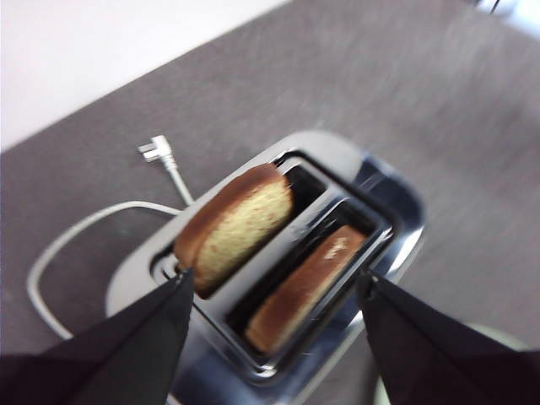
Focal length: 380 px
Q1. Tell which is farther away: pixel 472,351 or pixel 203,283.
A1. Pixel 203,283.

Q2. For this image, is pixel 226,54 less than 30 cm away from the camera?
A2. Nope.

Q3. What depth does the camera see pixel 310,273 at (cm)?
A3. 26.7 cm.

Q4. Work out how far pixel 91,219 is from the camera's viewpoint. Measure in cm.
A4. 50.9 cm.

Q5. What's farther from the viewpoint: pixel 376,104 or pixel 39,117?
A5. Pixel 376,104.

